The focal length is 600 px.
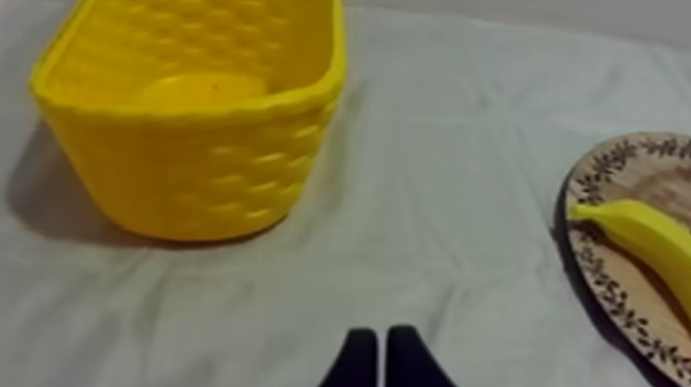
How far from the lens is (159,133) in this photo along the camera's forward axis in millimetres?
302

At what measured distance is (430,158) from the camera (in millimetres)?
472

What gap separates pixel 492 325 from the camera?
0.354 meters

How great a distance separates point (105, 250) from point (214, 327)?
0.320 ft

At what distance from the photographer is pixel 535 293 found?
0.375 metres

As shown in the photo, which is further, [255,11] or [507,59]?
[507,59]

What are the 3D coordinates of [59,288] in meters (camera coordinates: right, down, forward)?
(-0.180, 0.058, 0.343)

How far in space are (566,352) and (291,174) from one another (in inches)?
7.91

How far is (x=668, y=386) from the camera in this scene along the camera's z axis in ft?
1.056

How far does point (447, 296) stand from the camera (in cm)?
36.9

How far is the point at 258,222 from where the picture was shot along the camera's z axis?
0.379 meters

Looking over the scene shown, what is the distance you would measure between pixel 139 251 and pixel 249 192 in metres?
0.088

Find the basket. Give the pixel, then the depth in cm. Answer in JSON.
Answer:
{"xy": [195, 92], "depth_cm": 50.6}

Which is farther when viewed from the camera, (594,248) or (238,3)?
(238,3)

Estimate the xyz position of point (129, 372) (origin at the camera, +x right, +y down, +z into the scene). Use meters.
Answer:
(-0.121, 0.097, 0.305)

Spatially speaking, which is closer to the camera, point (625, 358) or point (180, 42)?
point (625, 358)

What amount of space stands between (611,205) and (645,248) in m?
0.040

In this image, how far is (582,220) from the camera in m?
0.415
